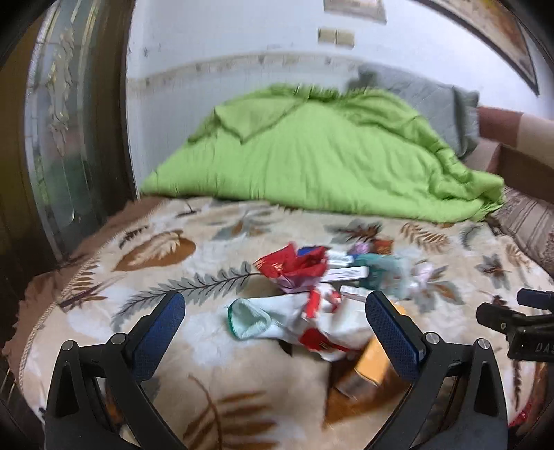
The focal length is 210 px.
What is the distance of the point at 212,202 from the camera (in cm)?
55.7

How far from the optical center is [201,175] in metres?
0.552

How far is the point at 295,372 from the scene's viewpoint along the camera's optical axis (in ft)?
0.564

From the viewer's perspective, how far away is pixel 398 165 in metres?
0.596

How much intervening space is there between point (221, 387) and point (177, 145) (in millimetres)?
1048

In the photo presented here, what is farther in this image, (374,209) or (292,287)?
(374,209)

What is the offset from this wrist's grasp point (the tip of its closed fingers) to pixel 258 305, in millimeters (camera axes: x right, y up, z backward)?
(-16, -35, -62)

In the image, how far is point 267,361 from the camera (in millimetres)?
185

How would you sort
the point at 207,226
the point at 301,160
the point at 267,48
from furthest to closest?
the point at 267,48 > the point at 301,160 > the point at 207,226

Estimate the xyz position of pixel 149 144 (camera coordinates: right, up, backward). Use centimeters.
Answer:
(-66.8, 45.4, -91.1)

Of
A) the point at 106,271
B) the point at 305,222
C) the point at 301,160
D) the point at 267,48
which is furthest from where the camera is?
the point at 267,48

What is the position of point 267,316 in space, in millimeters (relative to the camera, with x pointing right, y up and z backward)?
(-8, -80, -188)

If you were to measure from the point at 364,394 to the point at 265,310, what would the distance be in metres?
0.131

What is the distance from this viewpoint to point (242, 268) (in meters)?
0.317

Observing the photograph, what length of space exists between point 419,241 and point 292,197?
33.4 cm

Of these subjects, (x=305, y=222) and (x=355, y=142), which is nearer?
(x=305, y=222)

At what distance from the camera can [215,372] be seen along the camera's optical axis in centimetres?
16.7

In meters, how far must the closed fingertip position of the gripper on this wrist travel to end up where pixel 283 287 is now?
0.087

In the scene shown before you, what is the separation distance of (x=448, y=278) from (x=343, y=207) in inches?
12.46

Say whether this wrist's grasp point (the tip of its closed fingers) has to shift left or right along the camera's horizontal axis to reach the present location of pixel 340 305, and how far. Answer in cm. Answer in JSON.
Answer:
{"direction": "right", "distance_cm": 6.1}

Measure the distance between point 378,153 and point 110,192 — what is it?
1124mm

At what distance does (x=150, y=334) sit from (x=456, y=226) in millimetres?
736

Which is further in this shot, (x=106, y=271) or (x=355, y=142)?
(x=355, y=142)

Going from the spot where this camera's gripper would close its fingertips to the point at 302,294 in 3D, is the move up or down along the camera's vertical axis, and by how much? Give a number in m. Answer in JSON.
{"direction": "down", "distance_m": 0.030}

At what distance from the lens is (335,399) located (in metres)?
0.142

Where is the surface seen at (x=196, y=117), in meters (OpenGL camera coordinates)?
(-0.373, 0.532, -0.853)

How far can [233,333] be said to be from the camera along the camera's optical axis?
20.5cm
